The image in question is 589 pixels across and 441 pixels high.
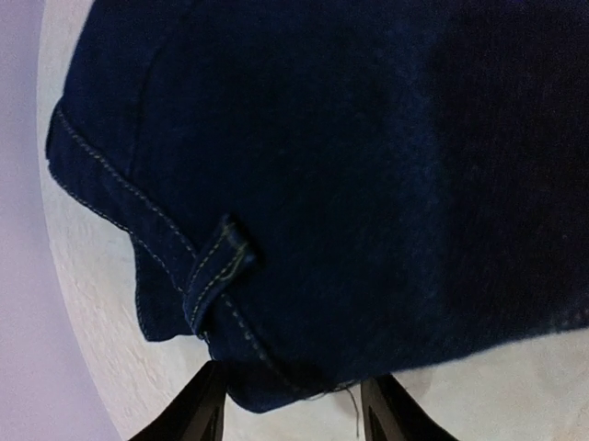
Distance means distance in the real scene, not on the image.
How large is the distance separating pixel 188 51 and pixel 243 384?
93 mm

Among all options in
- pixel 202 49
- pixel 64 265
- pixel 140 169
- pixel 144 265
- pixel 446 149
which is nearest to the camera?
pixel 446 149

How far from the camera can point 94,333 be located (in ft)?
0.941

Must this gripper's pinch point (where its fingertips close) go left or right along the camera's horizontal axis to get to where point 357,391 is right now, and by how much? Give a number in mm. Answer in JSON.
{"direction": "right", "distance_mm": 27}

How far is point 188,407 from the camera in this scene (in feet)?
0.211

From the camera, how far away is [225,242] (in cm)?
7.7

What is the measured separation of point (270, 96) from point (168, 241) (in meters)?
0.060

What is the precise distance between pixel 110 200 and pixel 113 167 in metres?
0.017

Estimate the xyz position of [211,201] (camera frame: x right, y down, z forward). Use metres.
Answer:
(-0.020, -0.003, 0.077)

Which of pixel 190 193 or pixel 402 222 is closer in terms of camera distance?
pixel 402 222

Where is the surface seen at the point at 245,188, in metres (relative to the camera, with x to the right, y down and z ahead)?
(-0.011, -0.006, 0.069)

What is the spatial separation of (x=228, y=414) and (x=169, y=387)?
0.066 m

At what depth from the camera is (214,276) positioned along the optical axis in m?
0.081

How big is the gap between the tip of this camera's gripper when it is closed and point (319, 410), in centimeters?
5.7

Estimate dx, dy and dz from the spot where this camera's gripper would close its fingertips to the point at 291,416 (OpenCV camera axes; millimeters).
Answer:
(-1, 53, 49)

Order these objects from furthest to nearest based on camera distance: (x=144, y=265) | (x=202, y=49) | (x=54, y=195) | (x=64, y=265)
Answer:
(x=64, y=265) > (x=54, y=195) > (x=144, y=265) > (x=202, y=49)

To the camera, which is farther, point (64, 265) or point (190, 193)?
point (64, 265)

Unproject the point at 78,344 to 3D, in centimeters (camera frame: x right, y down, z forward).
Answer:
(-30.8, 18.6, 35.4)

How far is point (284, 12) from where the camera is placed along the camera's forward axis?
0.183ft

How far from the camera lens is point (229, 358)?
0.083m

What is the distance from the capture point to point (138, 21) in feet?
0.257

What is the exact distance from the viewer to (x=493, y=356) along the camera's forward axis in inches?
3.31

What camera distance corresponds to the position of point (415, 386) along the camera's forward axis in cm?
10.2

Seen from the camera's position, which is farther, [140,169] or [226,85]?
[140,169]

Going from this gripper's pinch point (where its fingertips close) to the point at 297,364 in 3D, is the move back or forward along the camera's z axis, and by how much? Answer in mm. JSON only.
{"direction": "back", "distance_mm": 24}
